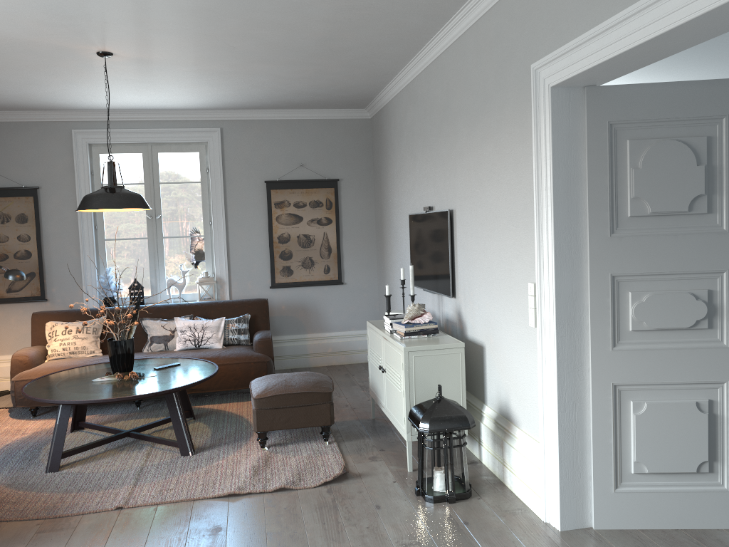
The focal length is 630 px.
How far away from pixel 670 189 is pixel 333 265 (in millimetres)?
4324

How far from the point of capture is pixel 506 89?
3.35 meters

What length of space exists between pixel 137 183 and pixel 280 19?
3.28m

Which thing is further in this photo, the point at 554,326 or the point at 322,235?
the point at 322,235

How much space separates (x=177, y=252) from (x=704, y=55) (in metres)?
5.15

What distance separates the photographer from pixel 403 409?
3804 millimetres

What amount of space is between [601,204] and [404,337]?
1.58 metres

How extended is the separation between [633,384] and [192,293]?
4.80 m

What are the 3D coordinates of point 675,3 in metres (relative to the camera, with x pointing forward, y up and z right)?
(2.01, 0.84, 0.99)

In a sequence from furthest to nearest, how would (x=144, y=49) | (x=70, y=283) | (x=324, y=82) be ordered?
(x=70, y=283), (x=324, y=82), (x=144, y=49)

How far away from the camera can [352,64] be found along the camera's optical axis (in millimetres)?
4896

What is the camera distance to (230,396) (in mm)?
5684

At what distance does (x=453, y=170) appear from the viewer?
425 centimetres

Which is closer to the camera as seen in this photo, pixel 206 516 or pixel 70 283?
pixel 206 516

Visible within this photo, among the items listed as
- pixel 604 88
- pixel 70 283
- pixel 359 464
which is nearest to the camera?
pixel 604 88

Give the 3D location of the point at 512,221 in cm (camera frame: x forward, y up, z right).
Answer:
(336, 25, 79)

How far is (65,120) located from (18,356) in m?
2.42

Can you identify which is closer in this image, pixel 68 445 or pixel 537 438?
pixel 537 438

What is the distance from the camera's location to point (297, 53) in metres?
4.52

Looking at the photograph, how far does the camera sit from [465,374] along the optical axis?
12.5 feet

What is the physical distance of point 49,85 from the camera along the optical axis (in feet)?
16.9

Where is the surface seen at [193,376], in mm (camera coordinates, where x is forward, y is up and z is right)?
(4398, -745, -1193)

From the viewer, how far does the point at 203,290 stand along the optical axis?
6429 millimetres
